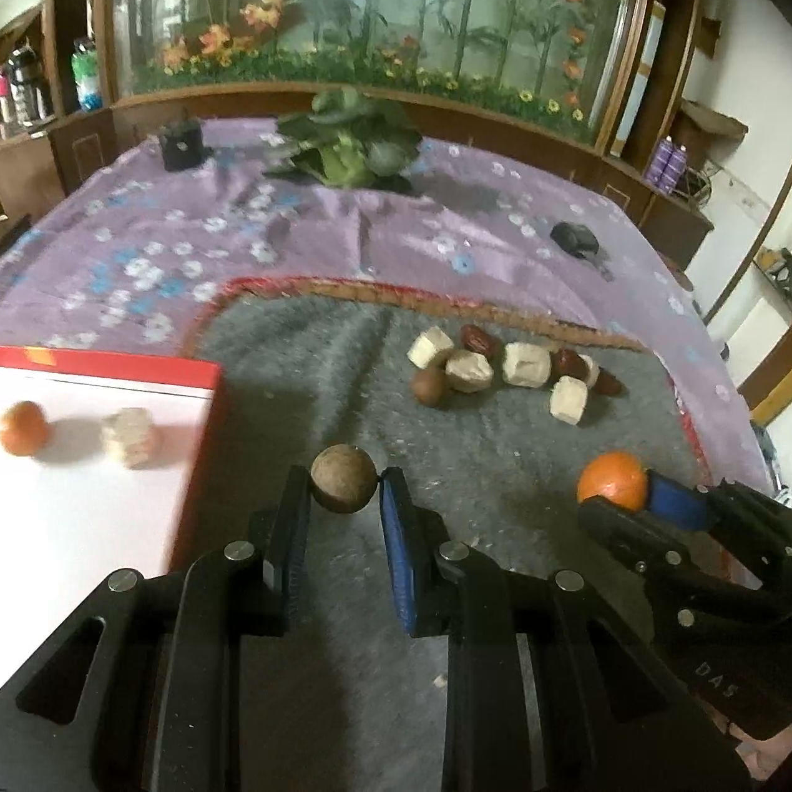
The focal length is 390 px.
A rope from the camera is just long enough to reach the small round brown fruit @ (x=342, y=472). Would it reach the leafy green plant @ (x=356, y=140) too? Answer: no
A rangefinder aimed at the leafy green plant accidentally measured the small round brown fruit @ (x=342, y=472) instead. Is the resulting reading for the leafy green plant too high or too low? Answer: too low
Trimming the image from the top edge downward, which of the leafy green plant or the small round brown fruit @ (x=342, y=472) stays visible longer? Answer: the small round brown fruit
